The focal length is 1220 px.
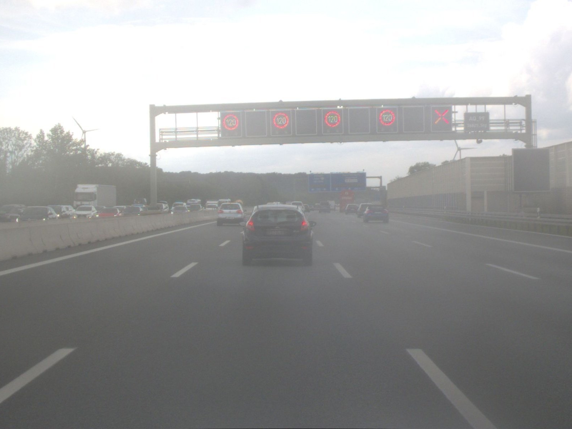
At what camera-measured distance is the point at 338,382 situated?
1048 cm

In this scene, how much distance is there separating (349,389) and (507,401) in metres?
1.27

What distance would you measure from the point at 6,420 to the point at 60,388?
1.44 m

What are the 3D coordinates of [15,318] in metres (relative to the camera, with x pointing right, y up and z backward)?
(-3.48, -1.34, -15.80)

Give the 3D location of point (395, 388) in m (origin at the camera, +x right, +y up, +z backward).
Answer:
(0.91, -1.43, -10.16)

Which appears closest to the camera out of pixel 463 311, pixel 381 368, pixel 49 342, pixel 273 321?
pixel 381 368

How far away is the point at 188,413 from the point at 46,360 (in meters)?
3.10

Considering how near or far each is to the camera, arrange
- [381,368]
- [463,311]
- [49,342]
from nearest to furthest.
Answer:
[381,368], [49,342], [463,311]

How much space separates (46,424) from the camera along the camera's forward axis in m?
8.37

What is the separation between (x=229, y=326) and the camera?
596 inches

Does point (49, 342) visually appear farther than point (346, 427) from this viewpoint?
Yes

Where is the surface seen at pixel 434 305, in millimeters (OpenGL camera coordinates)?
(2211, -1352, -18258)

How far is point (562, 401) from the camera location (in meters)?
9.53

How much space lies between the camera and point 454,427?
27.4 feet

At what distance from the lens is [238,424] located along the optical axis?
329 inches

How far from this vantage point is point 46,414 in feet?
29.1

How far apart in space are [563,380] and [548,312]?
6704mm

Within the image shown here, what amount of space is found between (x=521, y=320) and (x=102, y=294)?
7.34 m

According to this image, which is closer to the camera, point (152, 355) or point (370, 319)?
point (152, 355)

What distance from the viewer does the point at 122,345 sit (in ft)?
43.1

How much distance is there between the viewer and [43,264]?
1140 inches

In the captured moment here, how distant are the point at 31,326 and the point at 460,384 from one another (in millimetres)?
6416
